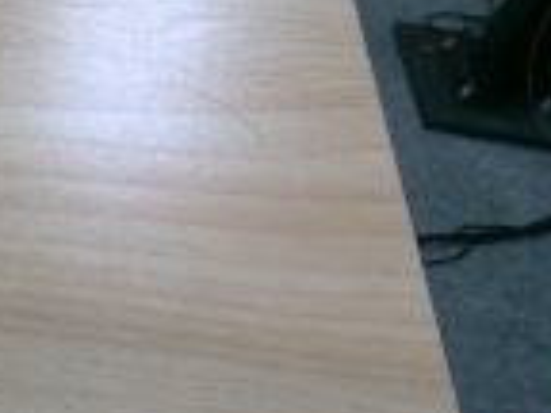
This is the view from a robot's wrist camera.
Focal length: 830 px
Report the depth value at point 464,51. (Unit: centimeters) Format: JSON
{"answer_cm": 152.7}
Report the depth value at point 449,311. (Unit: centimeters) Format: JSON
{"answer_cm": 111.8}
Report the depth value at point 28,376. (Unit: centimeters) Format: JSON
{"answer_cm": 12.9}
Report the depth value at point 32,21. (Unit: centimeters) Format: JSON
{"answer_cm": 19.9}
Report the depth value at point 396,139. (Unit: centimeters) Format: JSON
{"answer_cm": 136.3}
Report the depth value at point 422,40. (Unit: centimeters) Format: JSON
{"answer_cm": 154.6}
